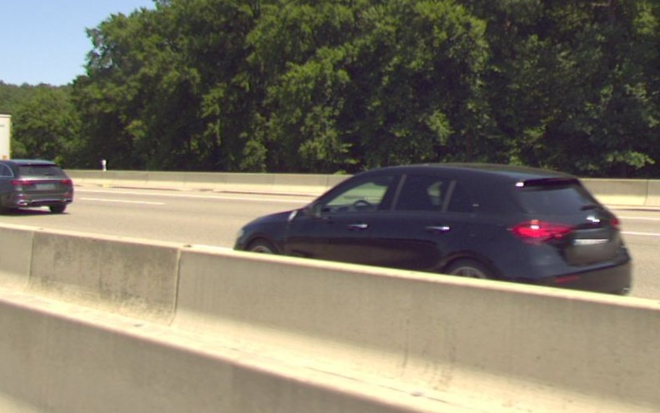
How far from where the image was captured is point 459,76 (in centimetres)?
5457

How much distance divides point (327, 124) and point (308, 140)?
181cm

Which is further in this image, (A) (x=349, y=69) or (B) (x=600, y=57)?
(A) (x=349, y=69)

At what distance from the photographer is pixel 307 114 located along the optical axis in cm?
5898

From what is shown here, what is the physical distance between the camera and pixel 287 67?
216 ft

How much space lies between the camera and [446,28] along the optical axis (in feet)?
164

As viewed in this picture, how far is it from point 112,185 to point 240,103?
5496 centimetres

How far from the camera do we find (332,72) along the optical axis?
58.2 m

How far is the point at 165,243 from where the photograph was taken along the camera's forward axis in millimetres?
15618

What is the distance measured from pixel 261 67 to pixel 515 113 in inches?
1166

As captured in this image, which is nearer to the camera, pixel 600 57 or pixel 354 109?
pixel 600 57

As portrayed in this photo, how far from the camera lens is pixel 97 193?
2131 cm

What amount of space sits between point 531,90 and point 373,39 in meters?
11.5

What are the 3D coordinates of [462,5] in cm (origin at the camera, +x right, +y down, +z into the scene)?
(873, -1276, 5311)

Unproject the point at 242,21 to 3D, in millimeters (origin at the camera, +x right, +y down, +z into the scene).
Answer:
(-7356, -15436, 71302)

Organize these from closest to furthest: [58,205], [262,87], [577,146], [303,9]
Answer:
1. [58,205]
2. [577,146]
3. [303,9]
4. [262,87]

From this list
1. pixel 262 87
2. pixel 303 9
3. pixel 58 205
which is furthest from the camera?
pixel 262 87

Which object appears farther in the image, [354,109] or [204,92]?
[204,92]

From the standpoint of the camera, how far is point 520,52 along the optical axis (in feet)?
180

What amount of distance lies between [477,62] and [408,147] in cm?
675

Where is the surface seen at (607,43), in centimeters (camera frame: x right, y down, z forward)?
(1811, -1022, 5209)

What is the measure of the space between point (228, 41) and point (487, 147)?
92.8 ft

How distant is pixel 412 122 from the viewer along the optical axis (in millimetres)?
52452
